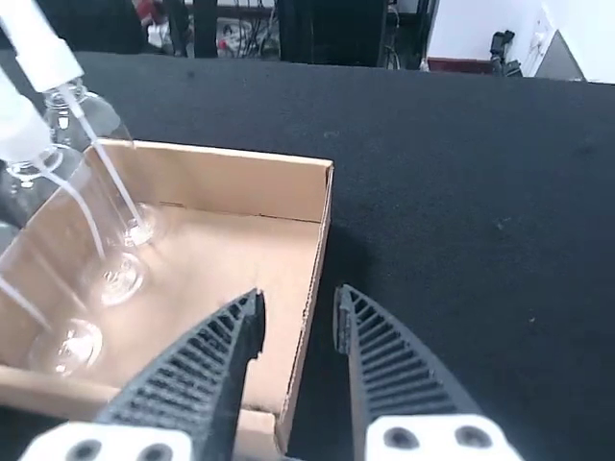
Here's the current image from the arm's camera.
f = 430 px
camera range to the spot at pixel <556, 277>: 29.8 cm.
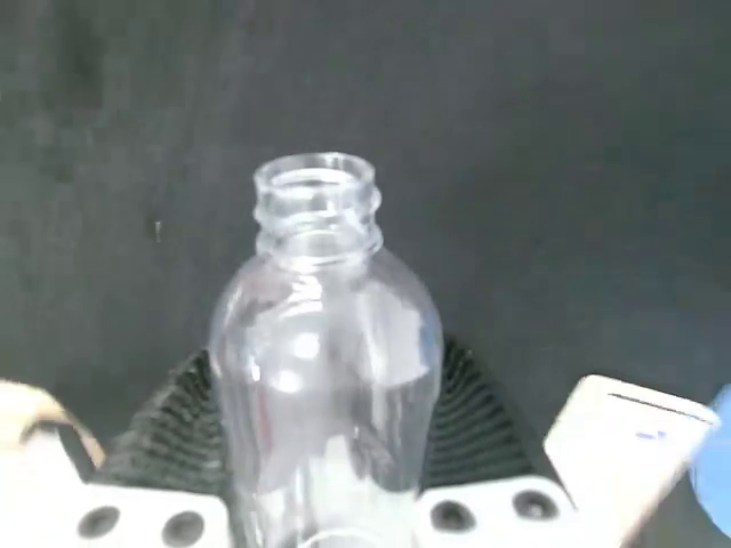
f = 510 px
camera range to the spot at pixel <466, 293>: 20.7 cm.
